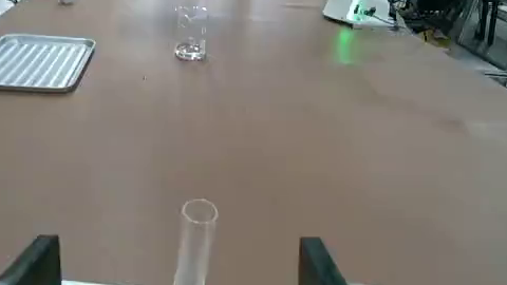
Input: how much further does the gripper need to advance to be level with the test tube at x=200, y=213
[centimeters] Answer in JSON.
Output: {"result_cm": 6.2}
